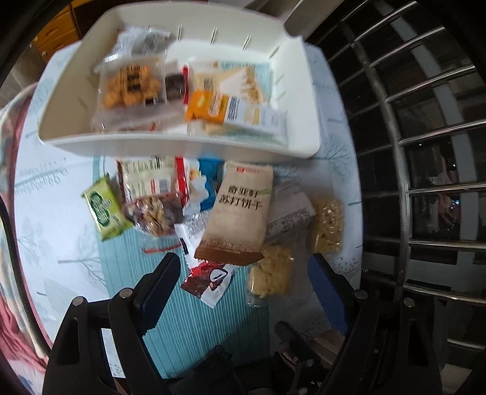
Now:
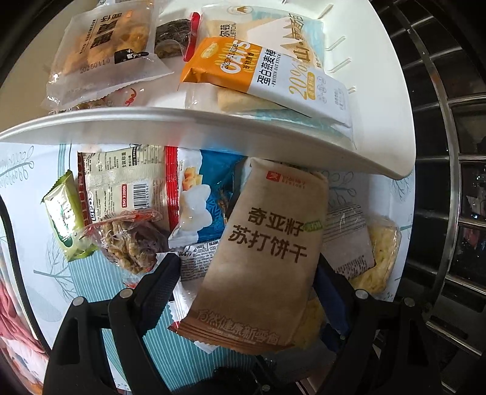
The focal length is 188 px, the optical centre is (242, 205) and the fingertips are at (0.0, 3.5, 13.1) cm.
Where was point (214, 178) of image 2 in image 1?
[207, 173]
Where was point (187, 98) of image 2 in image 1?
[187, 128]
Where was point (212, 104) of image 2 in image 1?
[202, 131]
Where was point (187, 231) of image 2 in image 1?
[194, 203]
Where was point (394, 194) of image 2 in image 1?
[335, 178]
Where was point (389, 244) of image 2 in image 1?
[333, 210]
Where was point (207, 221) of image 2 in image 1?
[206, 195]
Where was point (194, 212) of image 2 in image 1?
[198, 191]
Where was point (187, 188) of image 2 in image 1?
[193, 178]
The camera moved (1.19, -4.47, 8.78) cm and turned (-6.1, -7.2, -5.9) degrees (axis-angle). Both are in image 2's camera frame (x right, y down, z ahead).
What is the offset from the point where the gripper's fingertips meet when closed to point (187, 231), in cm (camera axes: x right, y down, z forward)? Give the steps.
Match in image 1: (194, 203)
Lens distortion: small
With the camera's turn undone = (194, 203) rotated by (6.1, 7.2, 5.9) degrees = (220, 180)
Parallax in y = 180 - 231 = -51 px
Pixels from centre = 180 - 205 = -25 px
Depth = (focal length × move down - pixels from centre × move ahead) / parallax = (188 × (-4.47) - (-25) × 8.78) / (-51) = (-840.36 - (-219.5)) / (-51) = -620.86 / (-51) = 12.2 cm
Right of the camera = (x - centre x) × depth / focal length = (187 - 242) × 12.2 / 188 = -3.6 cm
Down from the camera = (y - centre y) × depth / focal length = (231 - 205) × 12.2 / 188 = 1.7 cm
From the fingertips = (right, down, depth) - fingertips = (-3.6, 1.7, 12.2) - (0.0, 3.5, 13.1) = (-3.6, -1.8, -0.9) cm
Between the fingers? no
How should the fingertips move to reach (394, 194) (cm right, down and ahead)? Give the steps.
Match in image 1: (335, 178)
Lens distortion: large, but it has little effect on this depth
With the camera's turn undone = (335, 178) rotated by (6.1, 7.2, 5.9) degrees = (372, 166)
Parallax in y = 166 - 194 = -28 px
Pixels from centre = 166 - 205 = -39 px
Depth = (focal length × move down - pixels from centre × move ahead) / parallax = (188 × (-4.47) - (-39) × 8.78) / (-28) = (-840.36 - (-342.42)) / (-28) = -497.94 / (-28) = 17.8 cm
Right of the camera ≈ 19.1 cm
Down from the camera ≈ -1.5 cm
From the fingertips = (right, down, depth) - fingertips = (19.1, -1.5, 17.8) - (0.0, 3.5, 13.1) = (19.1, -5.0, 4.7) cm
Between the fingers? no
